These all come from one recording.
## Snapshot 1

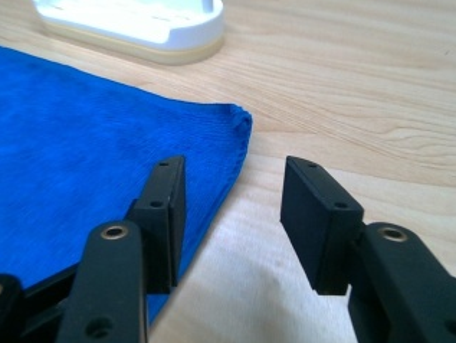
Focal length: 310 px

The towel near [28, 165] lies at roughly 0.156m from the camera.
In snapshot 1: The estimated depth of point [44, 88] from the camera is 0.198m.
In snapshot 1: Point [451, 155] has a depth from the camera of 0.163m.
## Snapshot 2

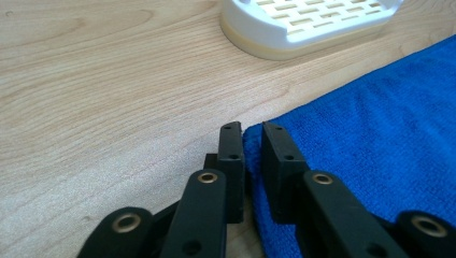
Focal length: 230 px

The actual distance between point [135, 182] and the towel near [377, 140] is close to 0.131m.
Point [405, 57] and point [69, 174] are 0.243m apart.
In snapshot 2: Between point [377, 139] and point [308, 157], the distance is 0.061m.
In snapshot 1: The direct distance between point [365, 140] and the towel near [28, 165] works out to 0.178m.
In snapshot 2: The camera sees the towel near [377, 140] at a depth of 0.134m.
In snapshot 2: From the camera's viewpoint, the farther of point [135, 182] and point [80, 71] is point [80, 71].
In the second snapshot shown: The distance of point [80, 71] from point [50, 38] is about 0.030m.
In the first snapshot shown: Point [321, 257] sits 0.077m from the camera.
